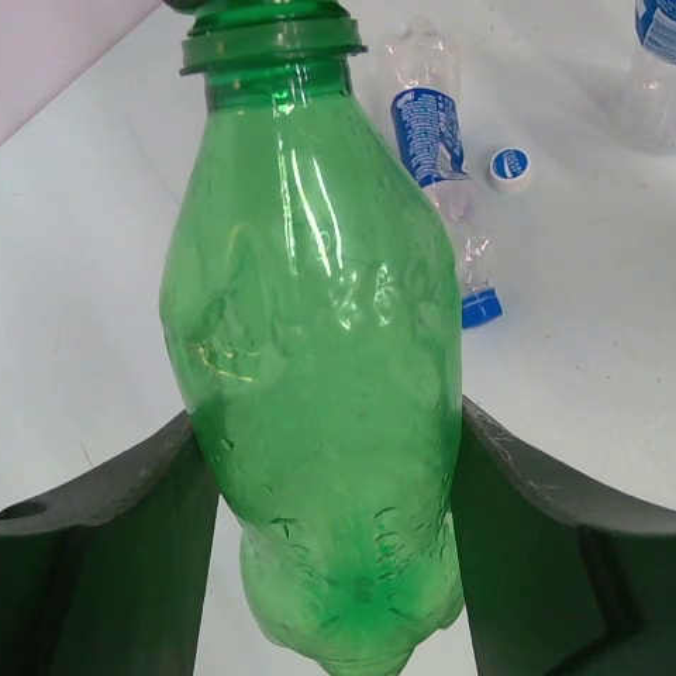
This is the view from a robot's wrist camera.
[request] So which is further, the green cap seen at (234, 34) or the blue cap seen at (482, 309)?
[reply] It's the blue cap.
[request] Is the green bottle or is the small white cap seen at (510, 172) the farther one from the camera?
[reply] My answer is the small white cap.
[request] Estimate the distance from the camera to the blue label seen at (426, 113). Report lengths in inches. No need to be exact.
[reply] 15 inches.
